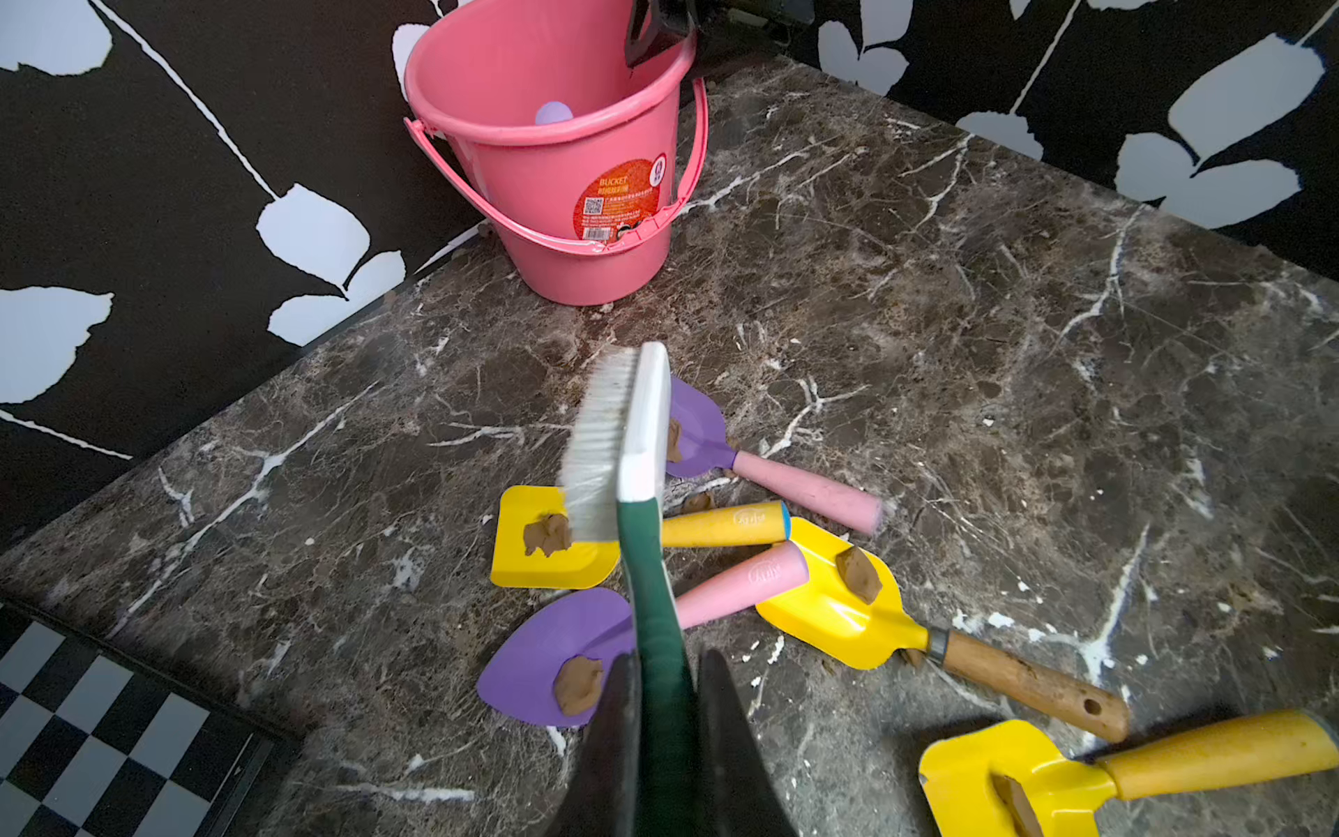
the label near <620, 198> how wide
4.8 cm.
Give me a length estimate for the label near <620, 198>.
8.0 cm.
Distance from the desk near <1015, 361> to the yellow trowel near <536, 574>?
41.1 cm.
As seen in the photo, which lies farther from the camera: the bucket near <551, 166> or the desk near <1015, 361>?
The desk.
